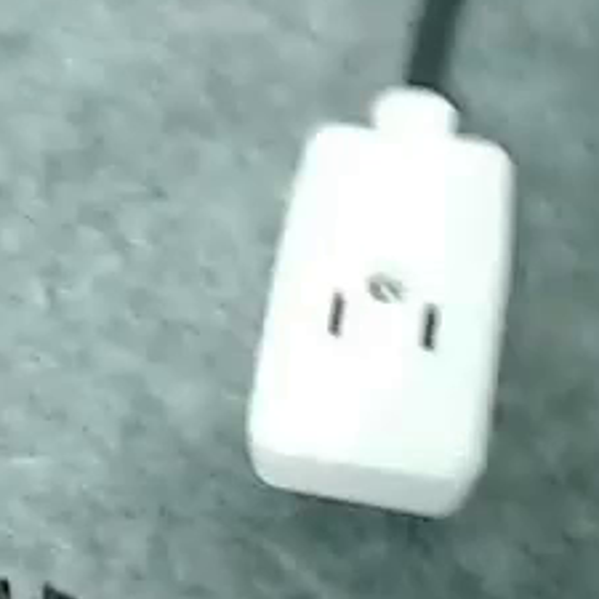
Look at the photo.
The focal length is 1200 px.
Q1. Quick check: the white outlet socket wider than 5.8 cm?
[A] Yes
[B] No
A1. B

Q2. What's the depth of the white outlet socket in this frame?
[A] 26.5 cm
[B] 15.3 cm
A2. B

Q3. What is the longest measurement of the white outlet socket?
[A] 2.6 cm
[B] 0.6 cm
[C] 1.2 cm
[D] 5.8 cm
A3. D

